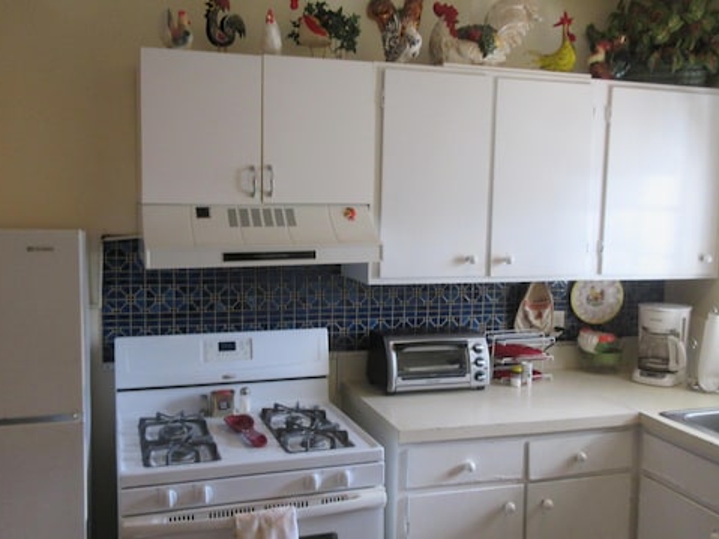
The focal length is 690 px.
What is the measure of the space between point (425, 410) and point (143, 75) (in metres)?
1.50

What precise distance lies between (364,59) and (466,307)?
113 centimetres

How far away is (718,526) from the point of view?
225cm

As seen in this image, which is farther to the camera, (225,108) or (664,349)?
(664,349)

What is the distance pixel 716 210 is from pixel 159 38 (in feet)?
7.79

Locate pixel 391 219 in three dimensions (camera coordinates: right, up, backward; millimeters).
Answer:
(115, 181, -2528)

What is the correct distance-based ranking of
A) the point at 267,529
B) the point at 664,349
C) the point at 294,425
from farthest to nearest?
the point at 664,349 → the point at 294,425 → the point at 267,529

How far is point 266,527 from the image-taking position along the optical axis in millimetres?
2037

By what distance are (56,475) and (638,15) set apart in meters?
2.76

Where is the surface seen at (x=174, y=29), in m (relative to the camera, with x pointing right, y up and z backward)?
(-0.62, 0.81, -2.31)

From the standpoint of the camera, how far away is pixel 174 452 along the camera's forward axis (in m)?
2.14

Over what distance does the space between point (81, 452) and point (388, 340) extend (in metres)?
1.18

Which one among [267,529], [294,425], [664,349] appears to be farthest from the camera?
[664,349]

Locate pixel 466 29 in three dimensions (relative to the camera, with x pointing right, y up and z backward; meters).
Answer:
(0.40, 0.91, -2.62)

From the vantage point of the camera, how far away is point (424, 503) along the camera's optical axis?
2.33 m

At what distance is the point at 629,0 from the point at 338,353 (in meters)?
1.94

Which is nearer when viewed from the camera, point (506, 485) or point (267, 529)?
point (267, 529)

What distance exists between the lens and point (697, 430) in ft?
7.75

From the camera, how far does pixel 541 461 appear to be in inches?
96.5

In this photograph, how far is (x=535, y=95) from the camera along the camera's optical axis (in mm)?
2654

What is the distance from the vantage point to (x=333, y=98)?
242 cm

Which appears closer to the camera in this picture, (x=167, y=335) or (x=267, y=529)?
(x=267, y=529)

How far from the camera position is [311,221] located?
7.86ft
